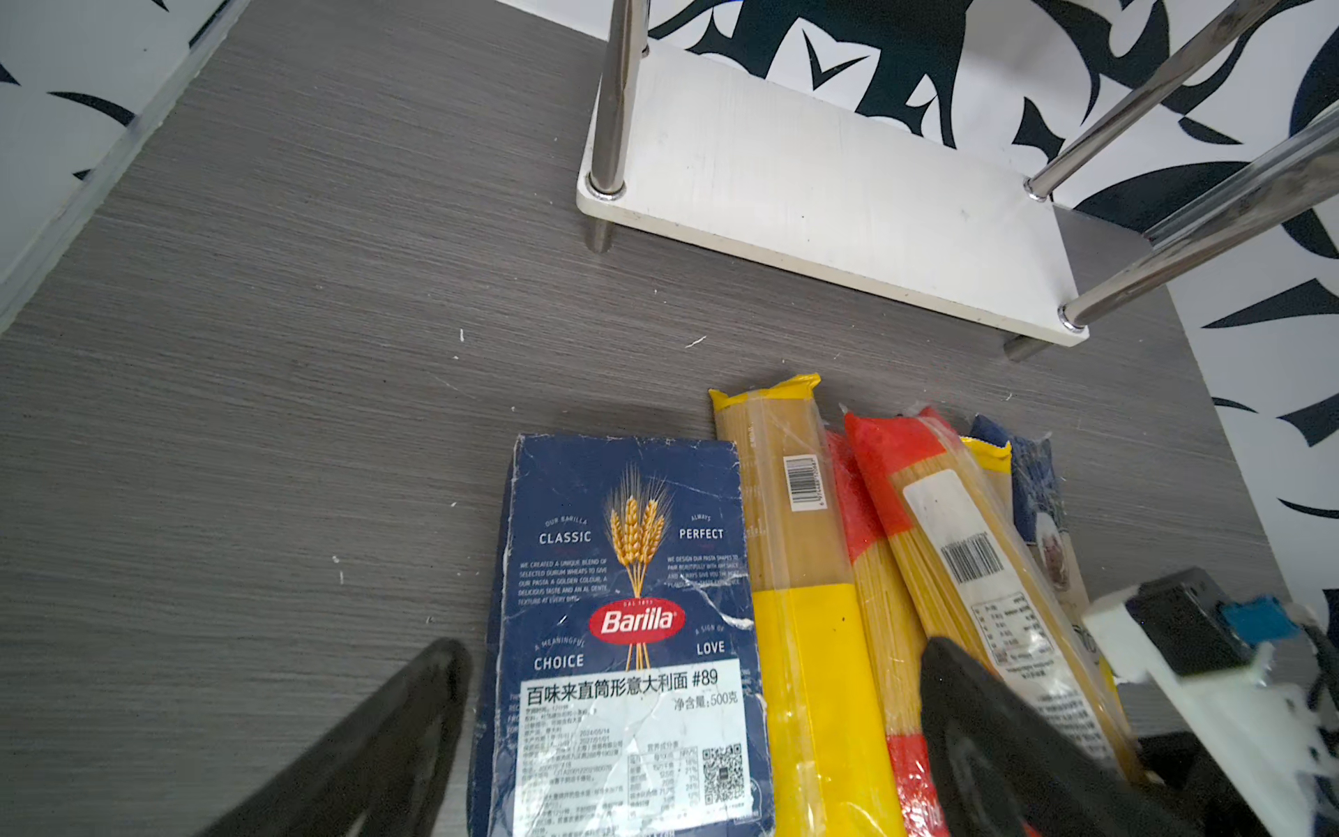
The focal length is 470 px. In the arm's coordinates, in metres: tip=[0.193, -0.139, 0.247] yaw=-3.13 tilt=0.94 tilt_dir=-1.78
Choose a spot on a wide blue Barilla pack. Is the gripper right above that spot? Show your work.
Wide blue Barilla pack: pixel (629, 615)
Spot straight below the gripper: (588, 650)
Gap right in the image ≈ 0.020 m
Gap up in the image ≈ 0.016 m
Image right, in the arm's axes = (cos(yaw), sin(yaw)) = (cos(-3.13), sin(-3.13)) = (-1.000, -0.012)
Image up, in the arm's axes = (-sin(yaw), cos(yaw)) = (0.012, -1.000)
Move = gap right × image right + gap up × image up = 0.020 × (-1.000, -0.012) + 0.016 × (0.012, -1.000) = (-0.020, -0.016) m
Goal = tip + move = (0.193, -0.139) + (-0.020, -0.016) = (0.173, -0.155) m
Length of the move = √((-0.020)² + (-0.016)²) = 0.026 m
Lined up (within 0.02 m)? 0.026 ≥ 0.02, so no
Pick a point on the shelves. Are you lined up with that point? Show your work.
Shelves: pixel (833, 187)
Spot straight below the gripper: (588, 650)
Gap right in the image ≈ 0.197 m
Gap up in the image ≈ 0.365 m
Image right, in the arm's axes = (cos(yaw), sin(yaw)) = (cos(-3.13), sin(-3.13)) = (-1.000, -0.012)
Image up, in the arm's axes = (-sin(yaw), cos(yaw)) = (0.012, -1.000)
Move = gap right × image right + gap up × image up = 0.197 × (-1.000, -0.012) + 0.365 × (0.012, -1.000) = (-0.193, -0.367) m
Goal = tip + move = (0.193, -0.139) + (-0.193, -0.367) = (0.000, -0.506) m
Length of the move = √((-0.193)² + (-0.367)²) = 0.415 m
Lined up (within 0.02 m)? 0.415 ≥ 0.02, so no
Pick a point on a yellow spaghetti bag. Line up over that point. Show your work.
Yellow spaghetti bag: pixel (805, 581)
Spot straight below the gripper: (588, 650)
Gap right in the image ≈ 0.138 m
Gap up in the image ≈ 0.036 m
Image right, in the arm's axes = (cos(yaw), sin(yaw)) = (cos(-3.13), sin(-3.13)) = (-1.000, -0.012)
Image up, in the arm's axes = (-sin(yaw), cos(yaw)) = (0.012, -1.000)
Move = gap right × image right + gap up × image up = 0.138 × (-1.000, -0.012) + 0.036 × (0.012, -1.000) = (-0.138, -0.038) m
Goal = tip + move = (0.193, -0.139) + (-0.138, -0.038) = (0.055, -0.177) m
Length of the move = √((-0.138)² + (-0.038)²) = 0.143 m
Lined up to begin with (within 0.02 m)? 0.143 ≥ 0.02, so no
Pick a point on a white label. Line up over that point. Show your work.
White label: pixel (957, 538)
Spot straight below the gripper: (588, 650)
Gap right in the image ≈ 0.217 m
Gap up in the image ≈ 0.057 m
Image right, in the arm's axes = (cos(yaw), sin(yaw)) = (cos(-3.13), sin(-3.13)) = (-1.000, -0.012)
Image up, in the arm's axes = (-sin(yaw), cos(yaw)) = (0.012, -1.000)
Move = gap right × image right + gap up × image up = 0.217 × (-1.000, -0.012) + 0.057 × (0.012, -1.000) = (-0.216, -0.060) m
Goal = tip + move = (0.193, -0.139) + (-0.216, -0.060) = (-0.023, -0.199) m
Length of the move = √((-0.216)² + (-0.060)²) = 0.224 m
Lined up to begin with (within 0.02 m)? 0.224 ≥ 0.02, so no
